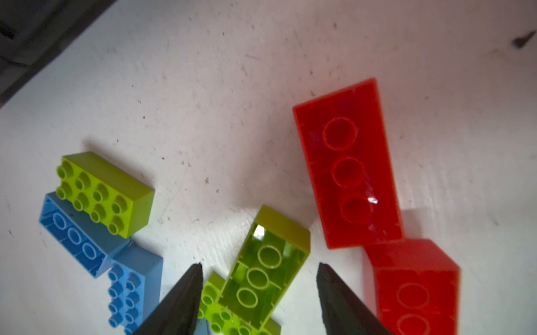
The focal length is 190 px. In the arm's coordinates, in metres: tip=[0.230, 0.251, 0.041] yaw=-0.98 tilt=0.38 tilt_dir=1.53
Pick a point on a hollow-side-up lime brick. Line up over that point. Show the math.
Hollow-side-up lime brick: at (263, 278)
Where the gripper would land: (260, 261)
Gap right in the image ≈ 0.001 m
Gap up in the image ≈ -0.011 m
Image right, in the arm's axes = (cos(yaw), sin(yaw)) = (cos(-0.98), sin(-0.98)) = (0.557, -0.830)
Image up, in the arm's axes = (-sin(yaw), cos(yaw)) = (0.830, 0.557)
Move = gap right * image right + gap up * image up = 0.001 * (0.557, -0.830) + (-0.011) * (0.830, 0.557) = (-0.009, -0.007) m
New position = tip + move = (0.230, 0.251) + (-0.009, -0.007) = (0.221, 0.244) m
Length of the move = sqrt((-0.009)^2 + (-0.007)^2) = 0.011 m
Lined up already (within 0.02 m)? 0.011 < 0.02, so yes
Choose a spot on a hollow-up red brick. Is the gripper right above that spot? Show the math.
Hollow-up red brick: at (345, 165)
Where the gripper would land: (260, 261)
Gap right in the image ≈ 0.037 m
Gap up in the image ≈ 0.053 m
Image right, in the arm's axes = (cos(yaw), sin(yaw)) = (cos(-0.98), sin(-0.98)) = (0.557, -0.830)
Image up, in the arm's axes = (-sin(yaw), cos(yaw)) = (0.830, 0.557)
Move = gap right * image right + gap up * image up = 0.037 * (0.557, -0.830) + 0.053 * (0.830, 0.557) = (0.065, -0.001) m
New position = tip + move = (0.230, 0.251) + (0.065, -0.001) = (0.295, 0.250) m
Length of the move = sqrt(0.065^2 + (-0.001)^2) = 0.065 m
Lined up (within 0.02 m)? 0.065 >= 0.02, so no
